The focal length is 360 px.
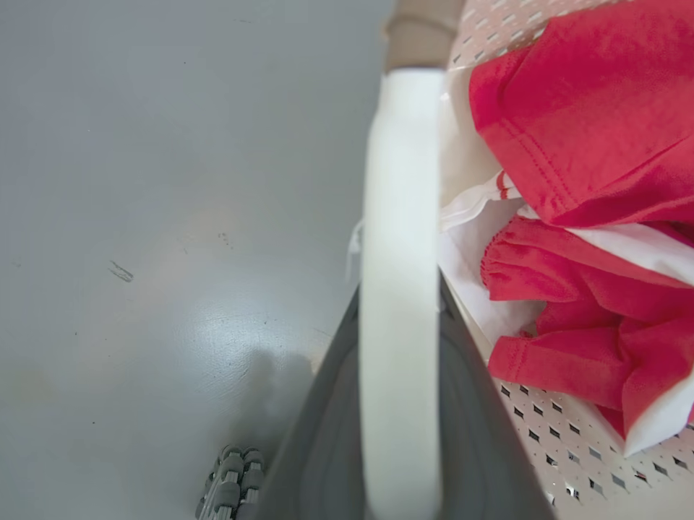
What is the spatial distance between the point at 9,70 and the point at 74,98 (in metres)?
0.053

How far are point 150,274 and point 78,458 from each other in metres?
0.220

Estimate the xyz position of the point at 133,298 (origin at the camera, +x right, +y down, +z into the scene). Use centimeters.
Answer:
(-20.6, 3.7, 36.8)

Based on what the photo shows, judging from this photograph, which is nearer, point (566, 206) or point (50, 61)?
point (566, 206)

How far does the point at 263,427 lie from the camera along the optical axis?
0.430m

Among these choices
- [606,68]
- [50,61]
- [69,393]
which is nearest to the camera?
[606,68]

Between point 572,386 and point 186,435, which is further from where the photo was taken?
point 186,435

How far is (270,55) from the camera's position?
1.103 feet

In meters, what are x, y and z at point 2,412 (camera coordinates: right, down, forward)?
(-0.342, 0.151, 0.375)

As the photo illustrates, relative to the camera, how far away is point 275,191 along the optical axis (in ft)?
1.216

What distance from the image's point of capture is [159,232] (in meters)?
0.357

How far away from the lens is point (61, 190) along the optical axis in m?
0.336

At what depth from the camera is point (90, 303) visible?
363mm

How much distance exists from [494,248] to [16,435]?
498mm

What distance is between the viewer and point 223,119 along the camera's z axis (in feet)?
1.132

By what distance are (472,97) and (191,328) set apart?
35.1 cm

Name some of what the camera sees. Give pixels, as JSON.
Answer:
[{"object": "white side handle", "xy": [398, 180]}]

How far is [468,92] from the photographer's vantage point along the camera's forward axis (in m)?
0.147
